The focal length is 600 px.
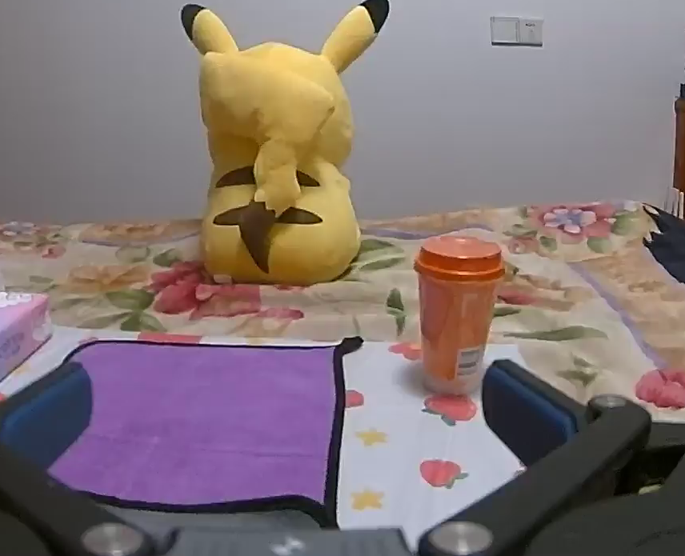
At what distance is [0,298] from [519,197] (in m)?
1.607

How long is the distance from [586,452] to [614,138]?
6.417 feet

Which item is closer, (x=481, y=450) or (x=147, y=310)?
(x=481, y=450)

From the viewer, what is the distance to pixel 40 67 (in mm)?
1703

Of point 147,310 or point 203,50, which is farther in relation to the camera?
point 203,50

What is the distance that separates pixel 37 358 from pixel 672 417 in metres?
0.652

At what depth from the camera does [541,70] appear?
1.705 metres

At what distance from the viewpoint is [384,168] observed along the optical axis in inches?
71.61

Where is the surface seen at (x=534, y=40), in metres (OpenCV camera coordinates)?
(0.613, -0.724, 1.674)

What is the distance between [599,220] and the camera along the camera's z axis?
104.5cm

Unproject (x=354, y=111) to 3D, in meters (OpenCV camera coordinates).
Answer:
(0.039, -0.506, 1.761)

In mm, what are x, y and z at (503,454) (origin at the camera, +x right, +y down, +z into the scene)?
(129, 140, 445)

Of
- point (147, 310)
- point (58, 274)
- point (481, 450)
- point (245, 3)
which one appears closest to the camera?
point (481, 450)

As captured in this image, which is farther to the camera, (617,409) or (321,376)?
(321,376)

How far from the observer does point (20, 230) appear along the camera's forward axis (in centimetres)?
106.2

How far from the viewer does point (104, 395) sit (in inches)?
20.09

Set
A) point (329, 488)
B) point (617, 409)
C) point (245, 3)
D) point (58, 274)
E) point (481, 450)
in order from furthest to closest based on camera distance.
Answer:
point (245, 3) → point (58, 274) → point (481, 450) → point (329, 488) → point (617, 409)

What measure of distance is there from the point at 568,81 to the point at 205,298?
56.70 inches

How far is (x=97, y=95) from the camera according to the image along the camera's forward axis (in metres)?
1.742

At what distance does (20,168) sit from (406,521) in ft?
6.332

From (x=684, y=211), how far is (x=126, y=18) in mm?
1917

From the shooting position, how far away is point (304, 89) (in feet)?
2.546

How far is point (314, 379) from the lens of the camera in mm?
558
